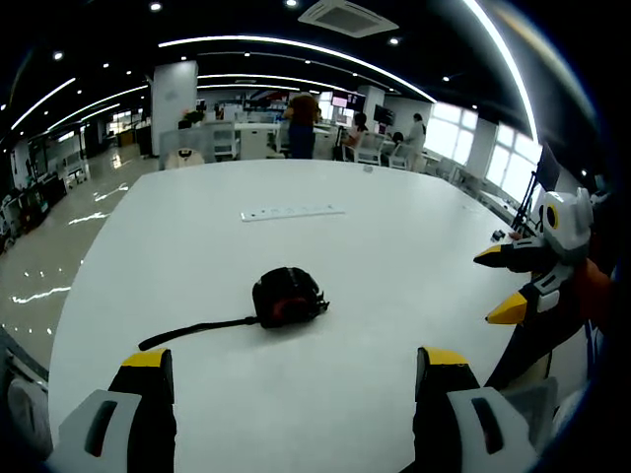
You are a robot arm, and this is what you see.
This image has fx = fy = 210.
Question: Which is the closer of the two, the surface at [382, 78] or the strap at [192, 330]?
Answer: the strap at [192, 330]

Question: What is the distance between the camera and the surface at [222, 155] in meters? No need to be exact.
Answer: 2.4 meters

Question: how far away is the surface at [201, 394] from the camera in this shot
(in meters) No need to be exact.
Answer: 0.2 meters

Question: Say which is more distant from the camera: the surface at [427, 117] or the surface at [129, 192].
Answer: the surface at [427, 117]

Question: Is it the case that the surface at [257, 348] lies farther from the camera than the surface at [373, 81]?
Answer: nope

